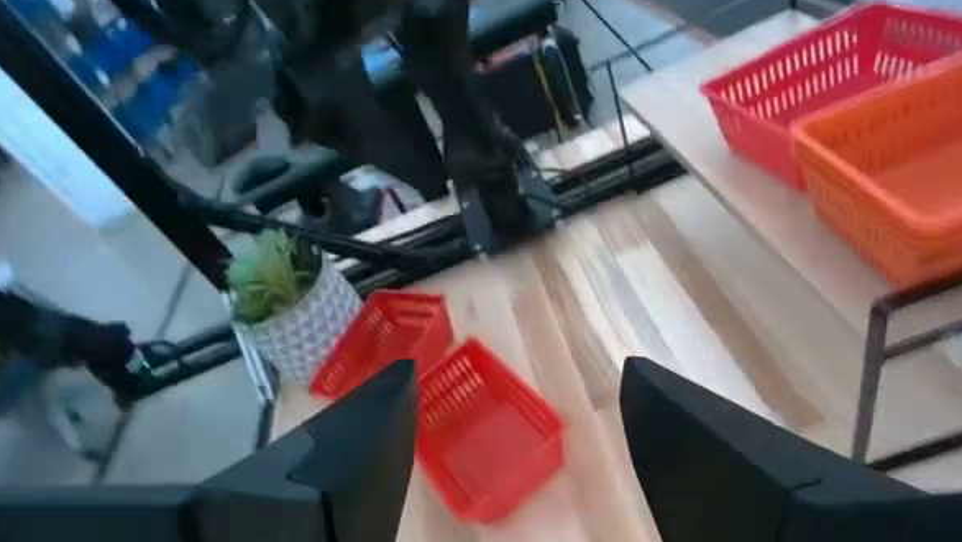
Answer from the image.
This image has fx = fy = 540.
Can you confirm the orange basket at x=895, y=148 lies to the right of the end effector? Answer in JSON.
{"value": true}
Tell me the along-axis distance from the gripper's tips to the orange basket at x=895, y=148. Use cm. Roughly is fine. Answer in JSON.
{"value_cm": 25}
